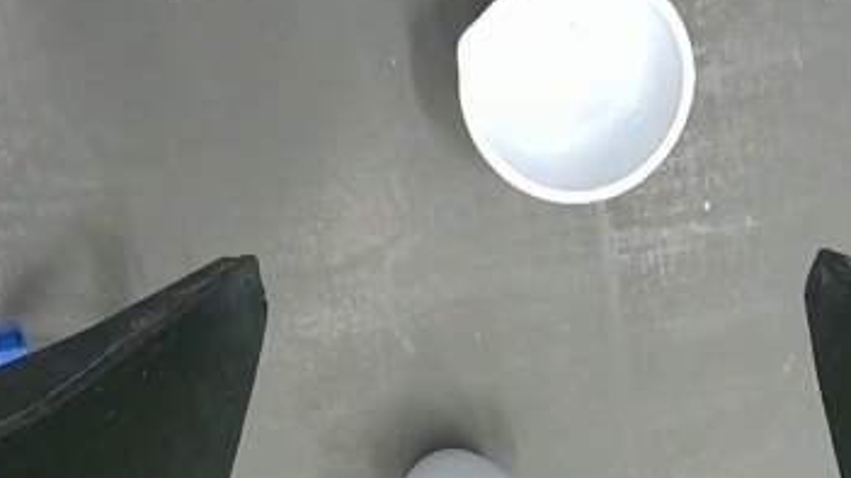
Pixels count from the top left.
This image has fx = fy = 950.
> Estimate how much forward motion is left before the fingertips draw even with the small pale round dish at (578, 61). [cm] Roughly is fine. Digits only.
11
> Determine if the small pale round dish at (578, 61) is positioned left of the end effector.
no
